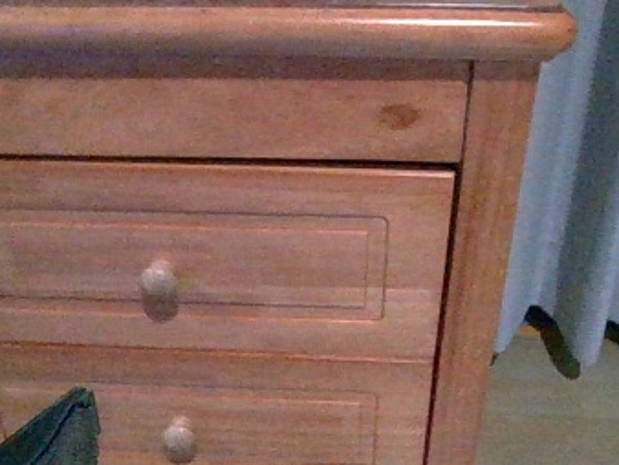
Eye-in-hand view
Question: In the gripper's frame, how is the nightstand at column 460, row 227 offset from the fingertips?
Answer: Right 7.4 cm / down 14.9 cm / forward 33.6 cm.

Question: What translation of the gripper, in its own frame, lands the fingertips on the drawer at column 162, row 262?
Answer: Left 12.3 cm / down 18.2 cm / forward 34.8 cm.

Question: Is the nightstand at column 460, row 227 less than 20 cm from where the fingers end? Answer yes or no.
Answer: No.

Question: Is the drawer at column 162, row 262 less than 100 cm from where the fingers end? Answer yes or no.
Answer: Yes.

